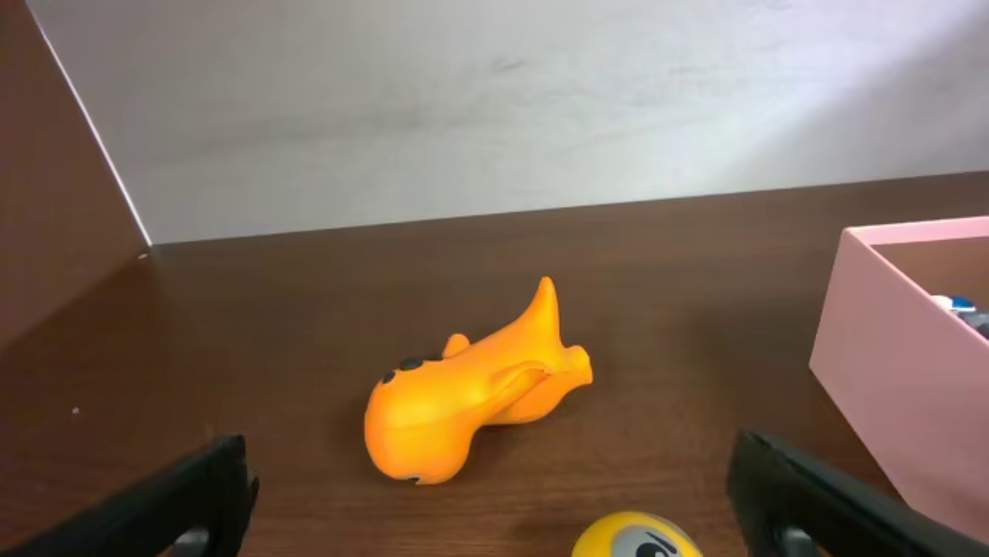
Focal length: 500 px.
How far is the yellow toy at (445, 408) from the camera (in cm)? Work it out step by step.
True size ≈ 12.7 cm
Endpoints: (371, 454), (560, 339)
Apparent size = √((560 - 371)² + (454 - 339)²) = 221 px
Distance from the camera = focal length · true size / apparent size = 500 · 12.7 / 221 = 28.7 cm
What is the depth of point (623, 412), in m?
0.324
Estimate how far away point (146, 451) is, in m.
0.345
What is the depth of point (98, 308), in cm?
53.6
